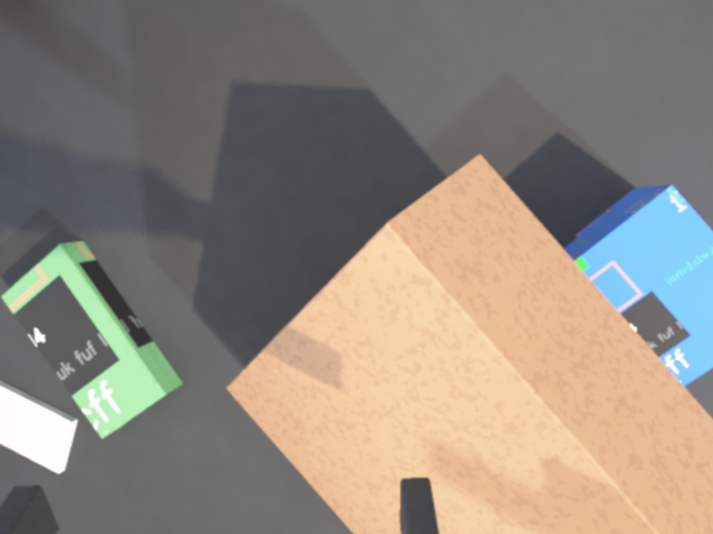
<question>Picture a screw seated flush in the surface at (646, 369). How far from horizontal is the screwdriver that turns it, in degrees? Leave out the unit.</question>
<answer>31</answer>
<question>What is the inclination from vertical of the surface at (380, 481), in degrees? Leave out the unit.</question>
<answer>59</answer>
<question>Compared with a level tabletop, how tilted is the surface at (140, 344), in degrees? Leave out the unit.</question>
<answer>89</answer>
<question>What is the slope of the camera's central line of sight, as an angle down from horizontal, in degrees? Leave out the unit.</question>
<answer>75</answer>
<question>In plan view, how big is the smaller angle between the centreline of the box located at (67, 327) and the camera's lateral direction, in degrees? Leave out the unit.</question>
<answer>55</answer>
